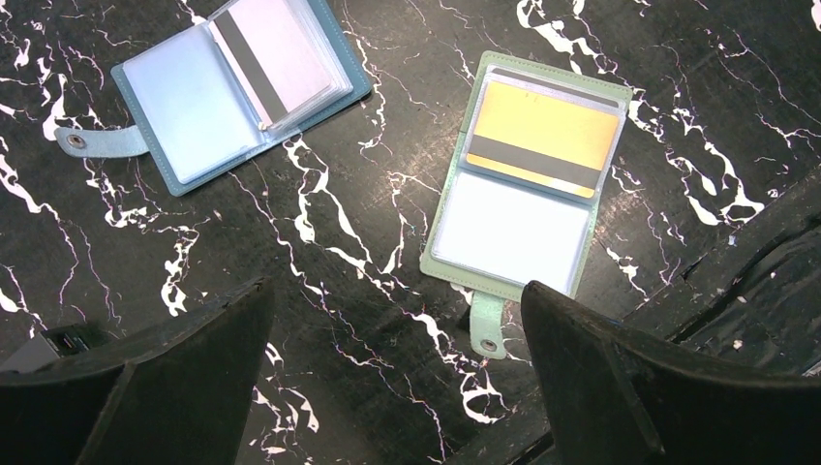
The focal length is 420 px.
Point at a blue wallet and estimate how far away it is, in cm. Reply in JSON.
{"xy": [232, 92], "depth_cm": 28.8}
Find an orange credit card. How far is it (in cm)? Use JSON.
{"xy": [542, 140], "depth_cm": 27.0}
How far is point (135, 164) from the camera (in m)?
0.299
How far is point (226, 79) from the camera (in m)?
0.288
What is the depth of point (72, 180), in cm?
30.0
